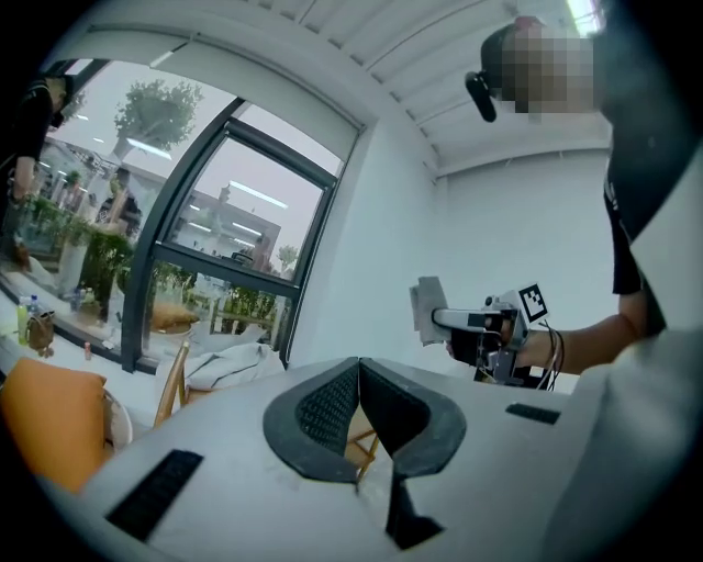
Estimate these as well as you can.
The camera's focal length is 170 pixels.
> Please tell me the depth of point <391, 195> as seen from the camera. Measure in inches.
Estimated at 44.4 in.
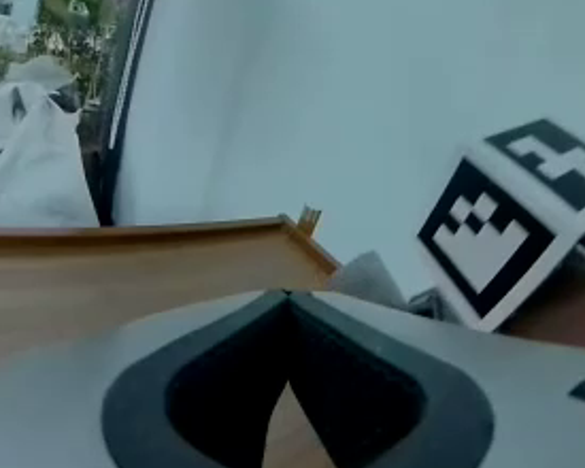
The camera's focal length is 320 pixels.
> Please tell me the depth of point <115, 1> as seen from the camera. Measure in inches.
Estimated at 19.9 in.
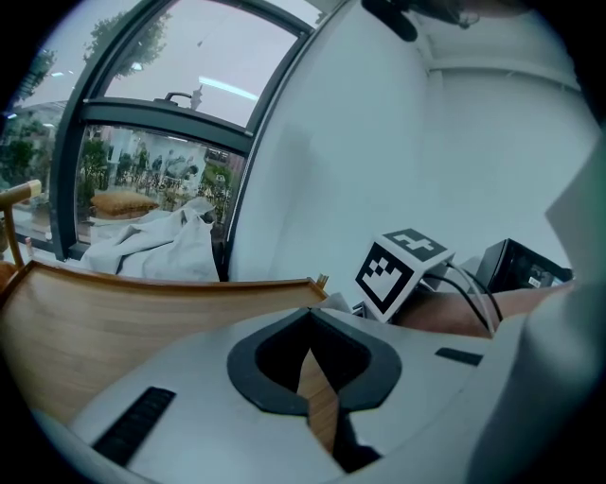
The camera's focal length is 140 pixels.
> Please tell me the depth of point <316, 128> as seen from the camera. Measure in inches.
Estimated at 14.0 in.
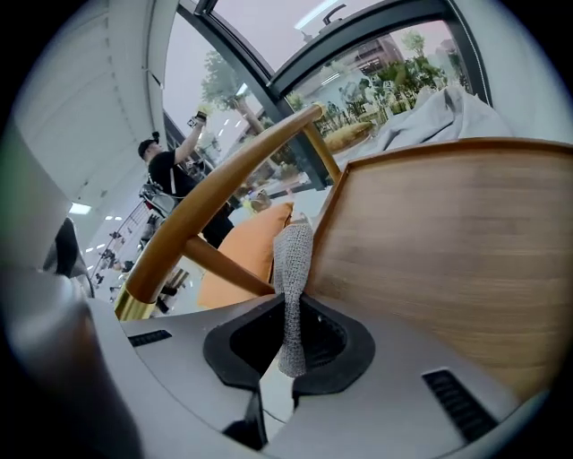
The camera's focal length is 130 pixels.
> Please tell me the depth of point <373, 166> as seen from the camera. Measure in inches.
Estimated at 7.8 in.
